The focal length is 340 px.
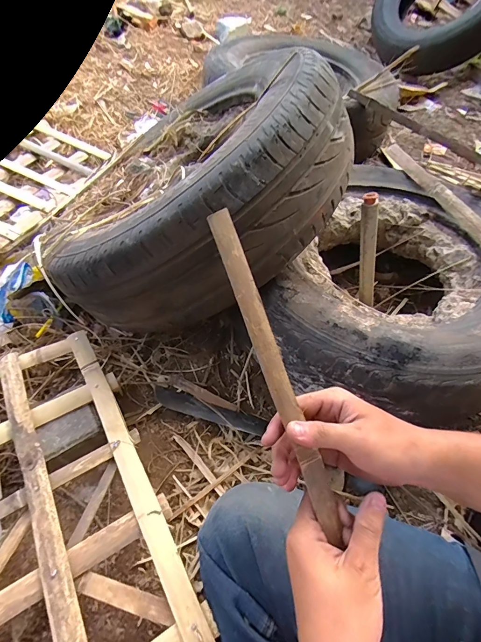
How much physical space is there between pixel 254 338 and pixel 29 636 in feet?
1.631

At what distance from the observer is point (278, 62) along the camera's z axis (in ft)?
1.872

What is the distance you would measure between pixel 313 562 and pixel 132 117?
1354mm

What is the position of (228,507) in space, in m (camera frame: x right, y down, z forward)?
(-0.014, 0.216, 0.399)

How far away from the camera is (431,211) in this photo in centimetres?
73.2

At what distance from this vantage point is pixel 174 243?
430 mm

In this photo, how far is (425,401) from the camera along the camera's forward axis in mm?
466

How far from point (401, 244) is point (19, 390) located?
2.559 ft

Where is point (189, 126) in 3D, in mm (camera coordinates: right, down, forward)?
(-106, -406, 719)

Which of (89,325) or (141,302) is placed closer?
(141,302)

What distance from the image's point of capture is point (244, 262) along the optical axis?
274mm

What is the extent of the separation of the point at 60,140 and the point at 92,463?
95.5 cm

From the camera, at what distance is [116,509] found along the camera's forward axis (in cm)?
50.8

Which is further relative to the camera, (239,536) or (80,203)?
(80,203)

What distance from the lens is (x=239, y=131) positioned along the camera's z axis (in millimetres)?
446

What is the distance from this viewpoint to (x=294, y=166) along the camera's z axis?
17.29 inches

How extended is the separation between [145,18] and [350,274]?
5.349ft

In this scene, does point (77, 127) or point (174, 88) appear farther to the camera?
point (174, 88)

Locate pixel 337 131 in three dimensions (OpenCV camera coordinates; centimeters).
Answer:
(14.0, -27.3, 49.8)

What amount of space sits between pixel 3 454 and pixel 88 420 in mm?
146

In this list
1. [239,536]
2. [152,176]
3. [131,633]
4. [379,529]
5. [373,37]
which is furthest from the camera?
[373,37]

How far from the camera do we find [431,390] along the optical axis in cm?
45.6

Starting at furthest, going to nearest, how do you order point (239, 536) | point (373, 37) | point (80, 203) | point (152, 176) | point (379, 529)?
point (373, 37) → point (80, 203) → point (152, 176) → point (239, 536) → point (379, 529)
